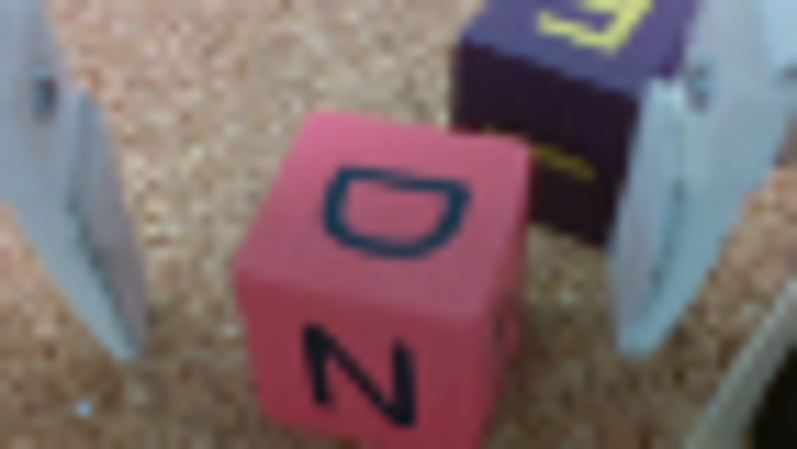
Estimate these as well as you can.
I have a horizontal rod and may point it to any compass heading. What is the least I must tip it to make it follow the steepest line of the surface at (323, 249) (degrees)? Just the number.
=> 4
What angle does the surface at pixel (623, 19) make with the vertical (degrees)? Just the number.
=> 89
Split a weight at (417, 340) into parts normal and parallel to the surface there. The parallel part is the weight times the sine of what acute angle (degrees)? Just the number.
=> 87
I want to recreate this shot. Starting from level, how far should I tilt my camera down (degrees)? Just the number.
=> 47
